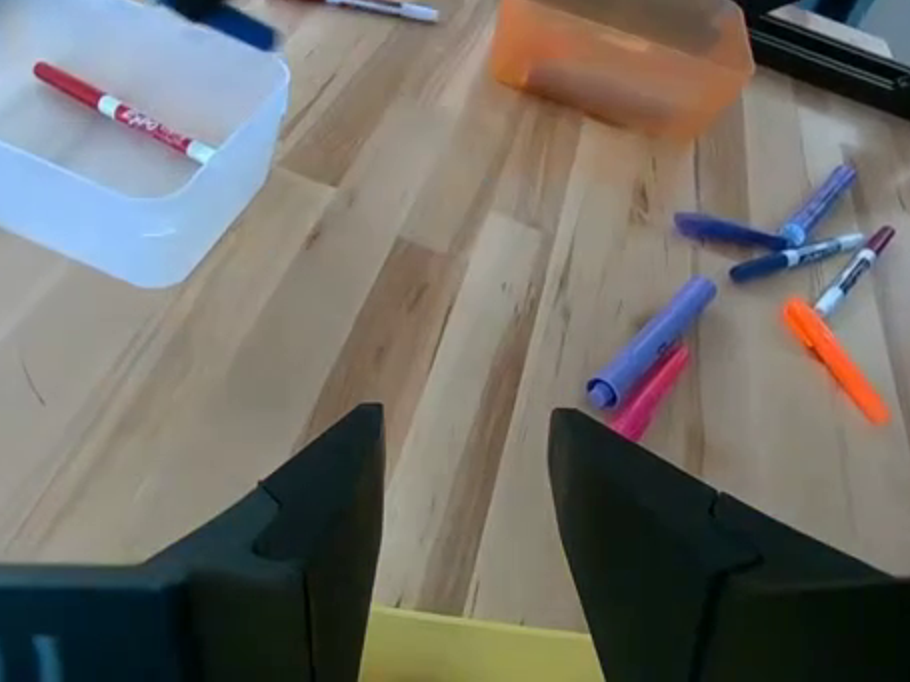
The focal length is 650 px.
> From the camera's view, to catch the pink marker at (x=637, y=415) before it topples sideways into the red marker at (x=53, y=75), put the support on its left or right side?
left
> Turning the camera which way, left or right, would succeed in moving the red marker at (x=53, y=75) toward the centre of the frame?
left
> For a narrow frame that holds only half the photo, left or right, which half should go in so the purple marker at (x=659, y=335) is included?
right
